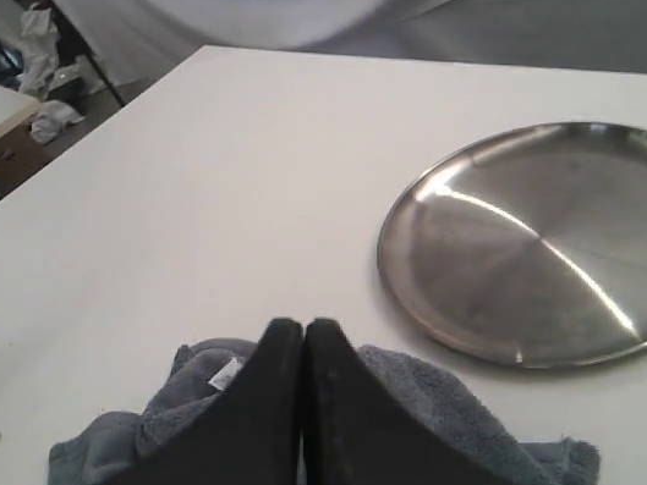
> Let me know the depth of the towel located at [456, 420]. In millimeters, please. Use a full sentence.
Measured from the camera, the towel located at [456, 420] is 368 millimetres away.
> At what distance from the camera does the point at [598, 3] appear? In millimeters, please. Use a full sentence.
The scene depth at the point at [598, 3] is 1100 millimetres.
> Distance of the point at [226, 325] from the lens? In millimeters, please. Use a full sentence.
In camera coordinates, the point at [226, 325] has a depth of 557 millimetres.
> checking depth order, the plate located at [542, 243] or the point at [355, 423] nearer the camera? Use a full sentence.
Out of the plate located at [542, 243] and the point at [355, 423], closest to the camera is the point at [355, 423].
> Let me know whether the point at [155, 317] is farther from the camera than 300 millimetres. (Y/N)
Y
